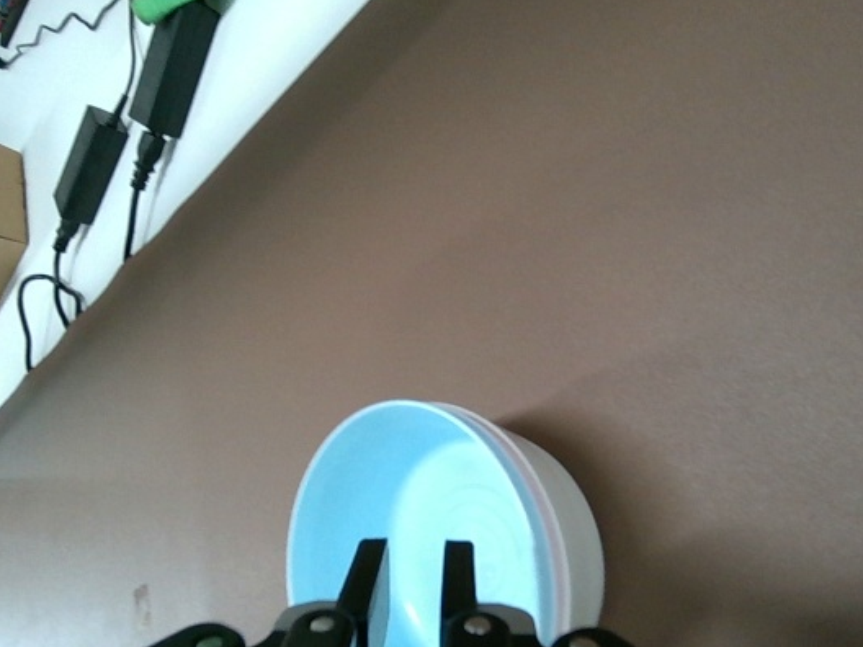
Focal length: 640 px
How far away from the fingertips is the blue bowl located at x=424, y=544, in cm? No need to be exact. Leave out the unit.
10
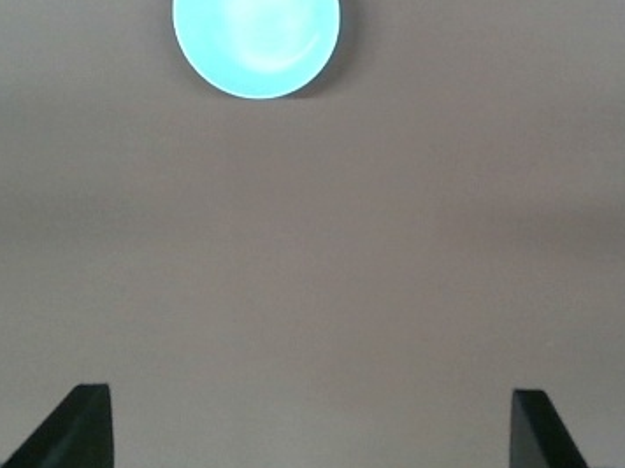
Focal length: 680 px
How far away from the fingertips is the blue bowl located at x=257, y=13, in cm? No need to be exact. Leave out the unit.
41
